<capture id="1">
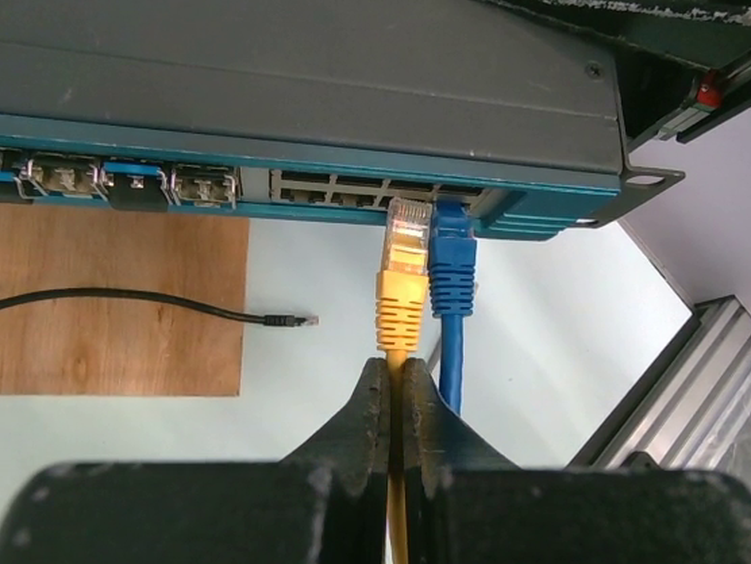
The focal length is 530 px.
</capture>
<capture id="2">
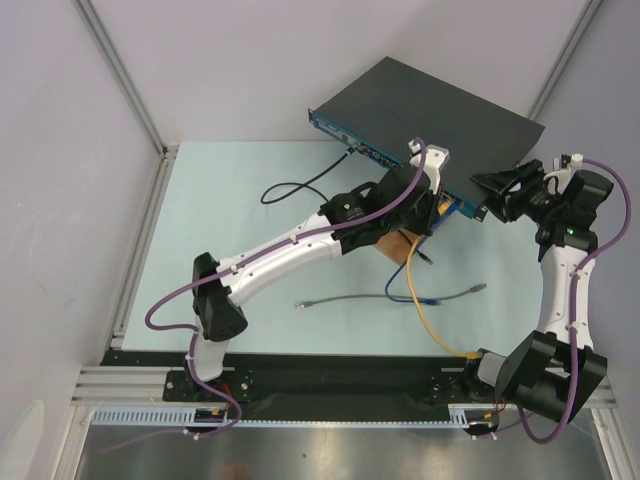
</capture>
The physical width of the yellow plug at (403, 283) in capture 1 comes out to 0.013 meters.
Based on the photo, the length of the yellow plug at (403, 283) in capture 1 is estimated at 0.042 meters.
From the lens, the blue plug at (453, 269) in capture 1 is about 0.149 meters away.
